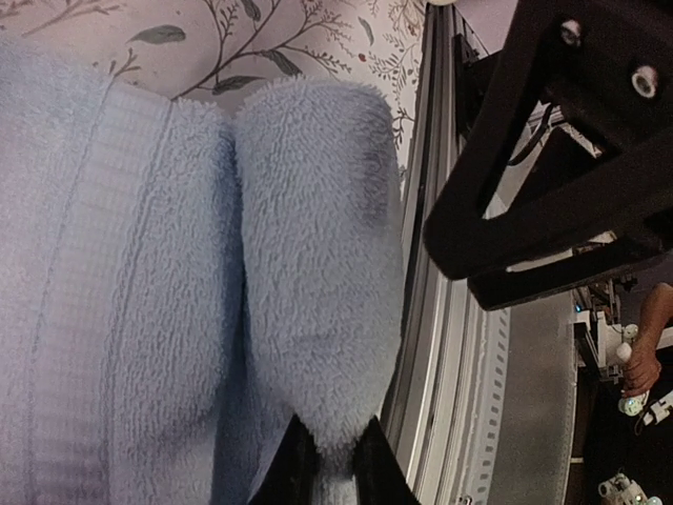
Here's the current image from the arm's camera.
* **the fluffy light blue towel located at (141, 200) lateral offset from the fingertips:** left: 2 inches
* **Up/down to aim the fingers at the fluffy light blue towel located at (141, 200) (camera frame):** up
* **the fluffy light blue towel located at (141, 200) distance along gripper axis:** 1 inch
